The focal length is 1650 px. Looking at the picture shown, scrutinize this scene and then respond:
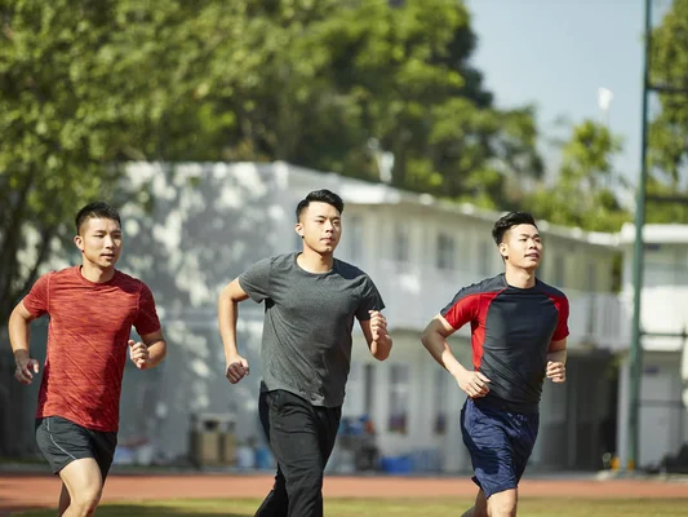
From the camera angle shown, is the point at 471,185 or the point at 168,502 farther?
the point at 471,185

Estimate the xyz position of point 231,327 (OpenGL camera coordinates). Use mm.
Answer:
(-663, -408, -9749)

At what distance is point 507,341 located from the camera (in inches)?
386

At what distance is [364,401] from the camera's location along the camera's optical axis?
41314 millimetres

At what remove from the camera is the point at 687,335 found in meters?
35.9

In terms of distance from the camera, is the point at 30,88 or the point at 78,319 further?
the point at 30,88

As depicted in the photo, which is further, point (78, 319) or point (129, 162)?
point (129, 162)

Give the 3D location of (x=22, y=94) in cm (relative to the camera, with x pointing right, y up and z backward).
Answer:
(-629, 319, -3230)

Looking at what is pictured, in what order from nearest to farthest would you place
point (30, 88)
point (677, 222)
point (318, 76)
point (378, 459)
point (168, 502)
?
point (168, 502), point (30, 88), point (378, 459), point (677, 222), point (318, 76)

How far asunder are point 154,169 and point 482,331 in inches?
1214

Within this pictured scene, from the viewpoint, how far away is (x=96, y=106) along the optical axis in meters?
32.3

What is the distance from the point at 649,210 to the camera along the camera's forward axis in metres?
54.6

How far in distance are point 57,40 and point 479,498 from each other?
23.8 metres

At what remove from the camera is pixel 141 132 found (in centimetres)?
3440

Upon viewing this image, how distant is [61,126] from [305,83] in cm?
2670

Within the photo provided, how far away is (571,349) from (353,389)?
12.6 meters

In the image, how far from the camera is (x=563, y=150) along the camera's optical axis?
60266mm

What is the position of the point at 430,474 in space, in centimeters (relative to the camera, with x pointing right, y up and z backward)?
(197, -492, -3763)

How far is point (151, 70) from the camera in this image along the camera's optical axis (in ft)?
113

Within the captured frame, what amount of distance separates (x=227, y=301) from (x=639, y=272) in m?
27.2

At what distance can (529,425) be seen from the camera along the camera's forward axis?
9830mm

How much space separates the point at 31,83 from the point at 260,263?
24.0 metres

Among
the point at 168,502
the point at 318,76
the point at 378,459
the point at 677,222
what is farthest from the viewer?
the point at 318,76
